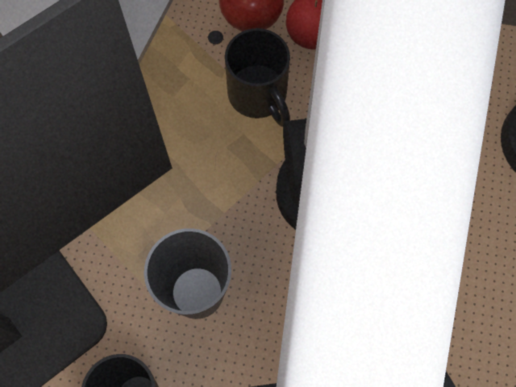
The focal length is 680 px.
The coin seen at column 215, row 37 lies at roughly 85.5 cm from the camera.
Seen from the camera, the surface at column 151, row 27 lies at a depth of 84.9 cm.
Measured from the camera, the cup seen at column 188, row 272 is 75.6 cm away.
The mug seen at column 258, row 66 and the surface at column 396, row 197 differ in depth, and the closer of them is the surface at column 396, row 197.
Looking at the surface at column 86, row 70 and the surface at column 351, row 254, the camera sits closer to the surface at column 351, row 254.
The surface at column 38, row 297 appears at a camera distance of 74.0 cm.
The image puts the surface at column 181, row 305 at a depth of 74.4 cm.
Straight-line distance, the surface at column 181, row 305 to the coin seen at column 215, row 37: 33.9 cm.
